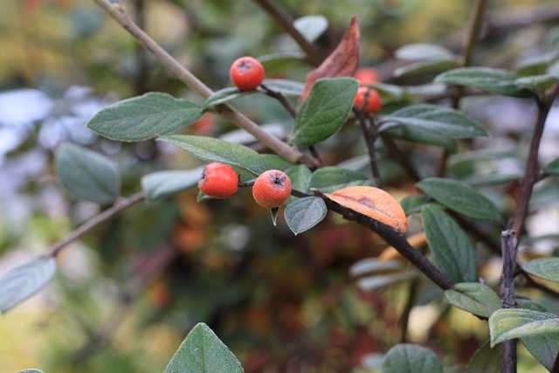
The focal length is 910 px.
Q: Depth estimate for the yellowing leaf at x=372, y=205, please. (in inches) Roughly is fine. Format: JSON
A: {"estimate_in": 7}
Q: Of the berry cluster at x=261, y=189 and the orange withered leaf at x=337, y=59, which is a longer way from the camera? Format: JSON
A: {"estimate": "orange withered leaf"}
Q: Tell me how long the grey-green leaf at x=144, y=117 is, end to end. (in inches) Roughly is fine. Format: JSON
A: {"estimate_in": 1}
